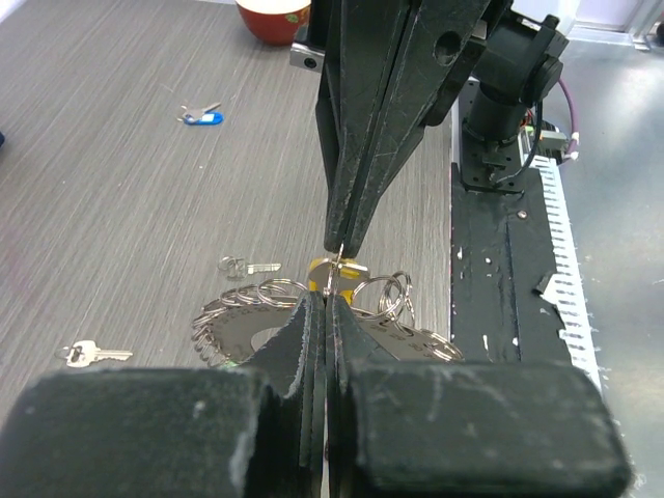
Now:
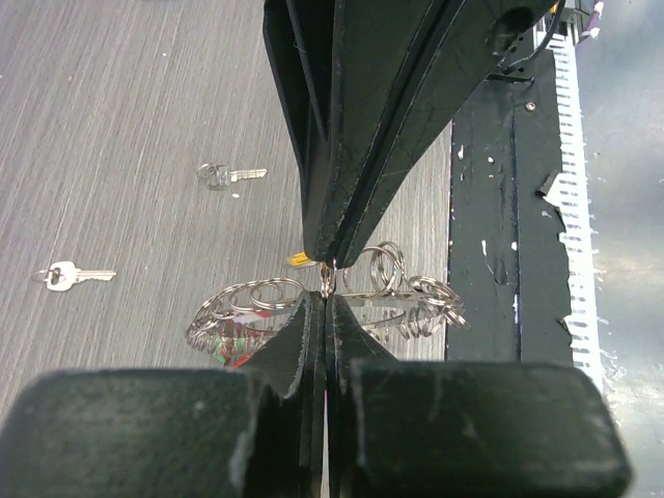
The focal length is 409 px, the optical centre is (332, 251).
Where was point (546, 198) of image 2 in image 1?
[543, 296]
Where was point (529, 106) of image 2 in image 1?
[521, 214]
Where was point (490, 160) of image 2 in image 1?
[487, 260]
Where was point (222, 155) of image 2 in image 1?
[242, 250]
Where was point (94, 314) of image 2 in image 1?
hidden
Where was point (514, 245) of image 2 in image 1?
[515, 340]
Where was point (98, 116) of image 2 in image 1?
[137, 215]
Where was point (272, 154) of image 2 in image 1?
[286, 250]
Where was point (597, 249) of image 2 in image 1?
[598, 347]
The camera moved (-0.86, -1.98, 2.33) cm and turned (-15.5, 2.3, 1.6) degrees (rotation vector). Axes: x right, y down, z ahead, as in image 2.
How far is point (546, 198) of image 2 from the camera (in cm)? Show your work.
In image 1: (543, 296)
Lens distortion: small
With the camera's turn undone = (543, 296) rotated by (15.5, -2.3, -1.6) degrees = (524, 179)
Shift in x = 524 − 546 = -22 px
Pixels from centre = 524 − 332 = 192 px
Depth = (focal length × move right − pixels from centre × move ahead) / shift = (409 × (-0.86) − 192 × 2.33) / (-22) = (-351.74 − 447.36) / (-22) = -799.1 / (-22) = 36.3 cm
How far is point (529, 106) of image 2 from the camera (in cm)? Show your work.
In image 1: (521, 214)
Lens distortion: small
With the camera's turn undone = (521, 214) rotated by (15.5, -2.3, -1.6) degrees = (510, 93)
Shift in x = 510 − 529 = -19 px
Pixels from centre = 510 − 332 = 178 px
Depth = (focal length × move right − pixels from centre × move ahead) / shift = (409 × (-0.86) − 178 × 2.33) / (-19) = (-351.74 − 414.74) / (-19) = -766.48 / (-19) = 40.3 cm
